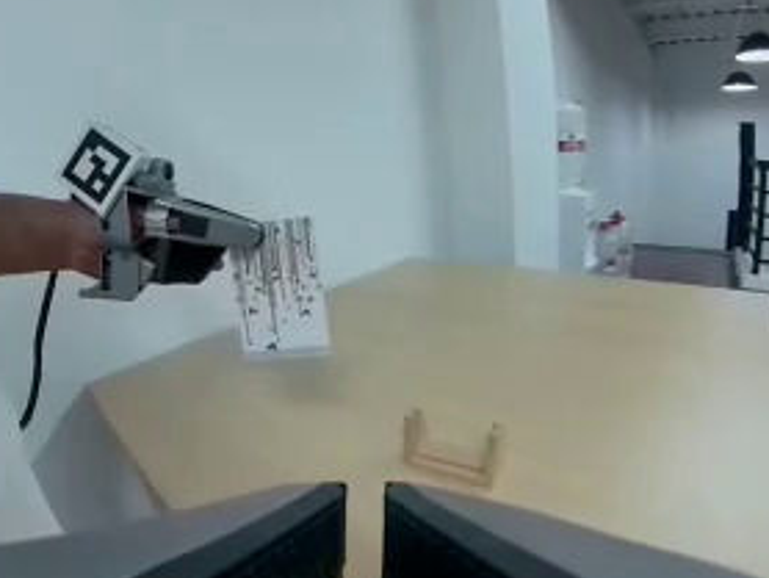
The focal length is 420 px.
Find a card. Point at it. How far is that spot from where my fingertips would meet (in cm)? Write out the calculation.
Where the fingertips would meet: pixel (340, 478), depth ≈ 10.7 cm
Card: pixel (283, 311), depth ≈ 39.3 cm
Forward = object depth - fingertip depth = 39.3 - 10.7 = 28.6 cm
Right of the fingertips ≈ -7.2 cm
Down from the fingertips ≈ -2.5 cm
Total distance = √(forward² + right² + down²) = √(28.6² + (-7.2)² + (-2.5)²) = 29.6 cm
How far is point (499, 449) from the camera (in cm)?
38.3
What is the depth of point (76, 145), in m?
0.319
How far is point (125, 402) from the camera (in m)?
0.598
